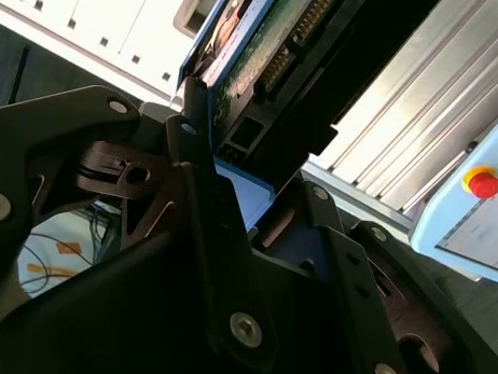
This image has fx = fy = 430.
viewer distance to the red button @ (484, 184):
47 centimetres
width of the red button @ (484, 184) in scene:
3 centimetres
